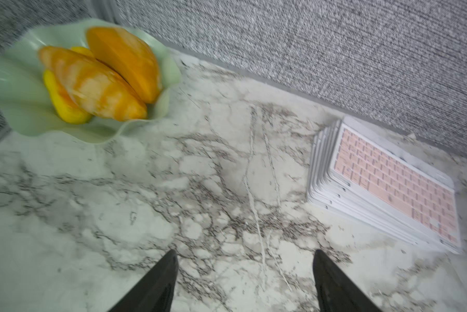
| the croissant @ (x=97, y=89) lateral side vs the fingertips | left |
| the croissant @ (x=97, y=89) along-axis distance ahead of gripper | 0.172m |
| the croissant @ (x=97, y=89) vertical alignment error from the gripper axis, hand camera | up: 0.062m |
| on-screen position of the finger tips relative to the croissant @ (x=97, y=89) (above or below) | below |
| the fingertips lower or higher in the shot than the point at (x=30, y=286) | higher |
